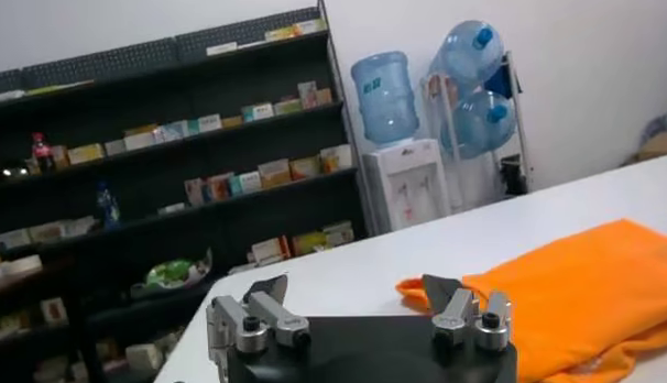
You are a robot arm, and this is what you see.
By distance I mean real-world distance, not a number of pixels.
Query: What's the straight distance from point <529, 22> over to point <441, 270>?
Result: about 6.8 ft
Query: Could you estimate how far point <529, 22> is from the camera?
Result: about 6.5 ft
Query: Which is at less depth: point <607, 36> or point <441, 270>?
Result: point <441, 270>
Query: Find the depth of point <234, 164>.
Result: about 6.2 ft
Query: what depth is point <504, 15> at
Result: about 6.4 ft
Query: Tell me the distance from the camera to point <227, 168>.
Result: about 6.2 ft
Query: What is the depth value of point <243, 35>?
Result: about 5.9 ft
